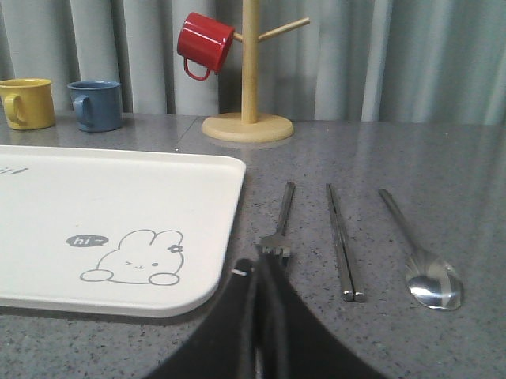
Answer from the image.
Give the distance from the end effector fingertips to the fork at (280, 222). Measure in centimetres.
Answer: 22.3
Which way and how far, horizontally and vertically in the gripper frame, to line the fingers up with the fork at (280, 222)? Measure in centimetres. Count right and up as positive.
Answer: [2.1, -8.2]
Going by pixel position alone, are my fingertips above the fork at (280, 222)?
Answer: no
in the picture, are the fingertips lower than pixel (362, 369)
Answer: no
